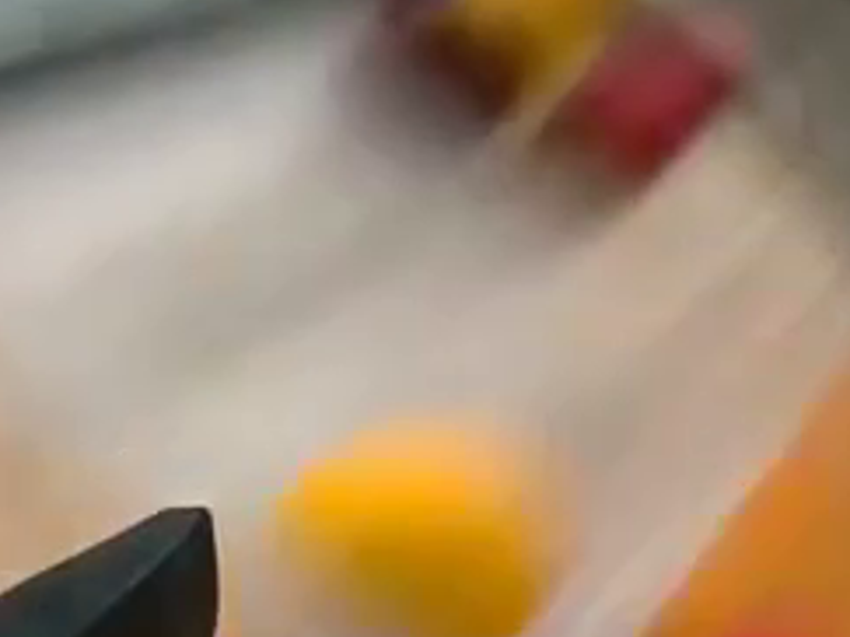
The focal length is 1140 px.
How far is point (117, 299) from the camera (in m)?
0.40
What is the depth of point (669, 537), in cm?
44.6
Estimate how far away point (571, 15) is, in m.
0.54
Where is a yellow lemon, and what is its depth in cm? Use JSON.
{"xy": [414, 516], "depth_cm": 32.8}
